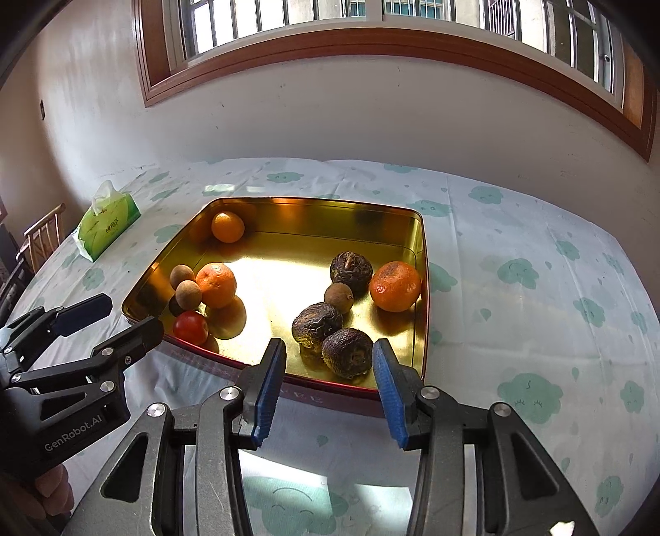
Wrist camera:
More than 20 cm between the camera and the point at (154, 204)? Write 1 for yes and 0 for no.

1

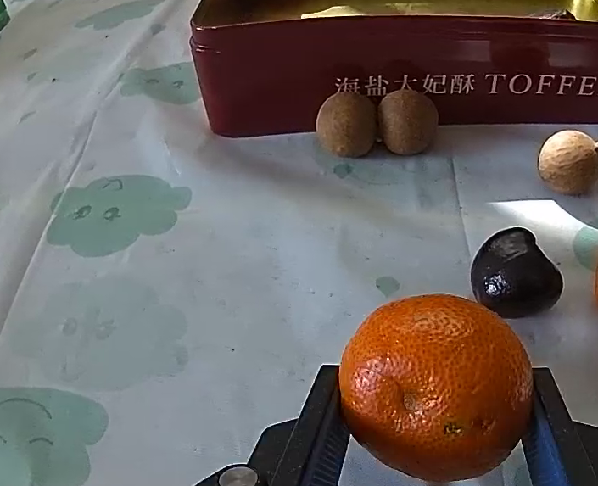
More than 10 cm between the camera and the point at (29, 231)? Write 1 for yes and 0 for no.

1

